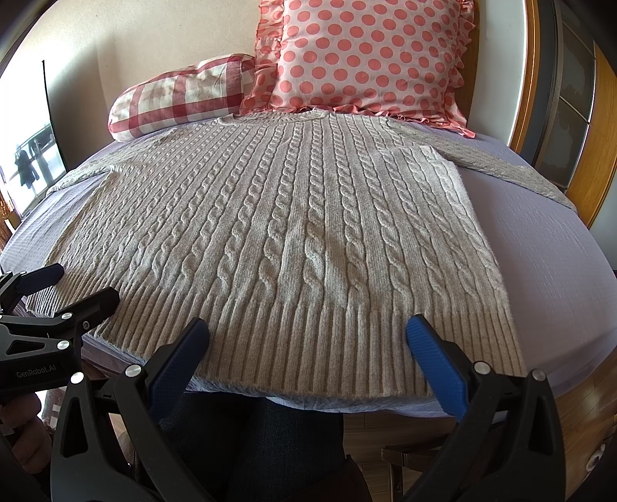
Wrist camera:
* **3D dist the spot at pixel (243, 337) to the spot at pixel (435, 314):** 0.10 m
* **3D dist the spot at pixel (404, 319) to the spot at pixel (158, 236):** 0.18 m
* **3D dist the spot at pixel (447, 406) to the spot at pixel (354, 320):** 0.06 m
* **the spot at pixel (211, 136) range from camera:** 0.34 m
